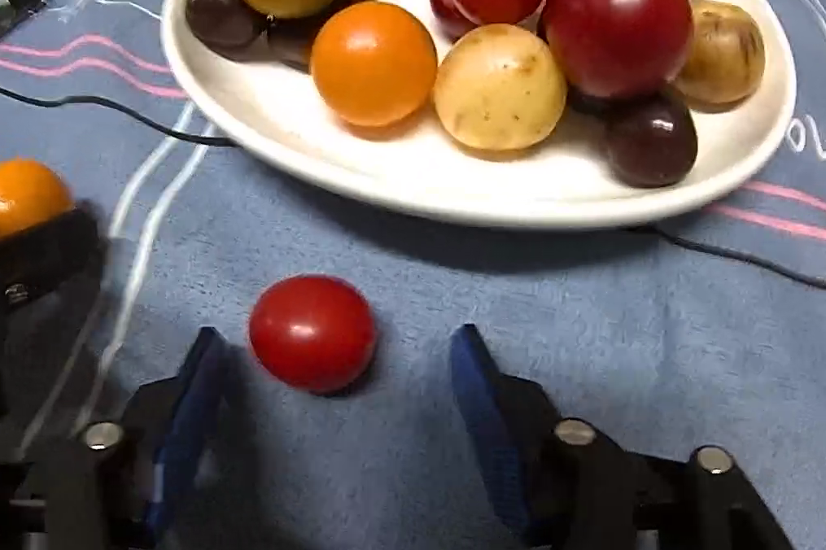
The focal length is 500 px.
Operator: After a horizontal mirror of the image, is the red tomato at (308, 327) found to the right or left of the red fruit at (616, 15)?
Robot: Right.
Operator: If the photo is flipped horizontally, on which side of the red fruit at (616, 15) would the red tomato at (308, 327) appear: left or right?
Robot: Right.
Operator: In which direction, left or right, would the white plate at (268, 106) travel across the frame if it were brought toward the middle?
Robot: Right.
